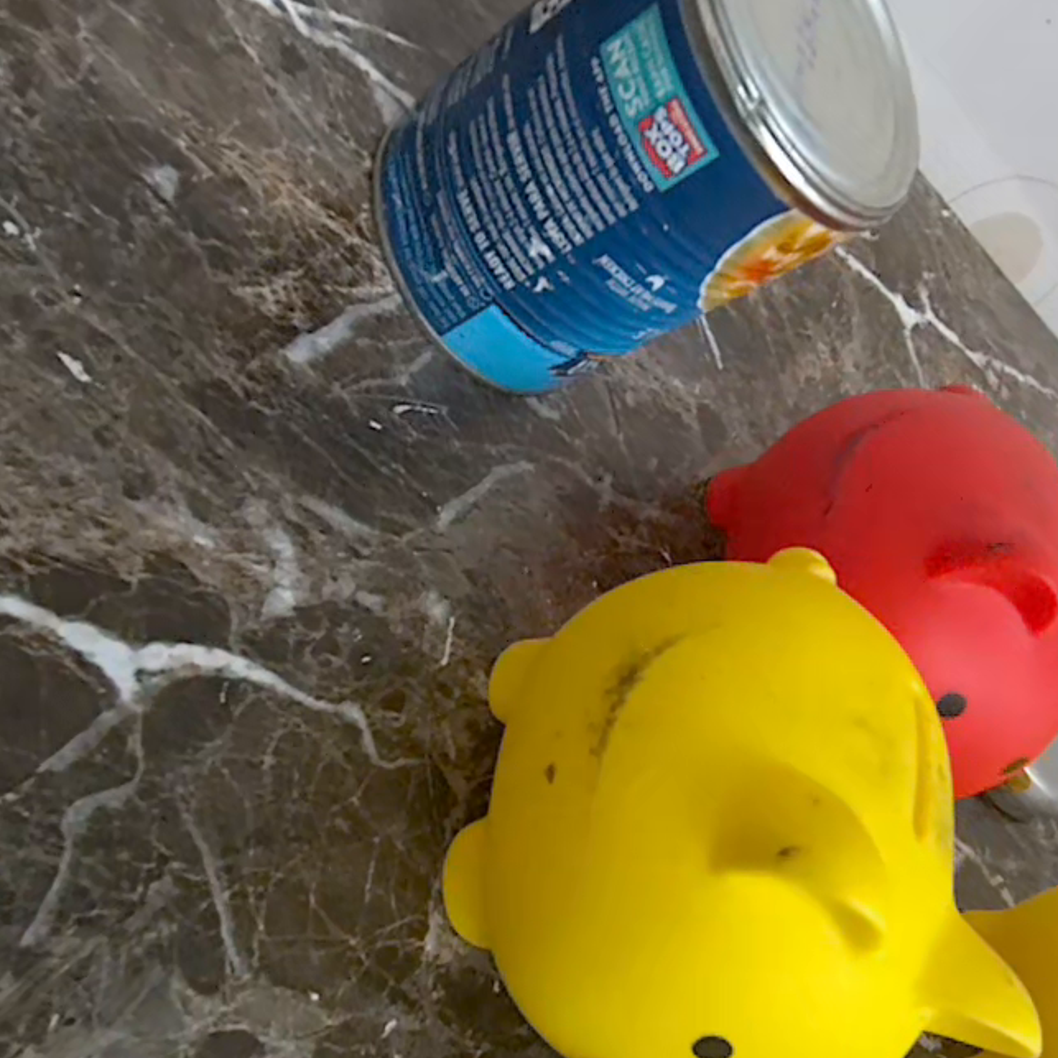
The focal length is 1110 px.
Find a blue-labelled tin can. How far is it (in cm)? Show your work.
Pixel: (675, 135)
Edges: (530, 5), (774, 275)
Span in pixels = sqrt((774 - 530)^2 + (275 - 5)^2) = 364 px
Real span: about 7.9 cm
Depth = focal length * real span / span in pixels = 1110 * 7.9 / 364 = 24.1 cm
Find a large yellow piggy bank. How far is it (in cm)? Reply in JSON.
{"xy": [698, 882], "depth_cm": 20.0}
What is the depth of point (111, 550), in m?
0.221
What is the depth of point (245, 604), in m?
0.239
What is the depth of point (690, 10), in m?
0.218
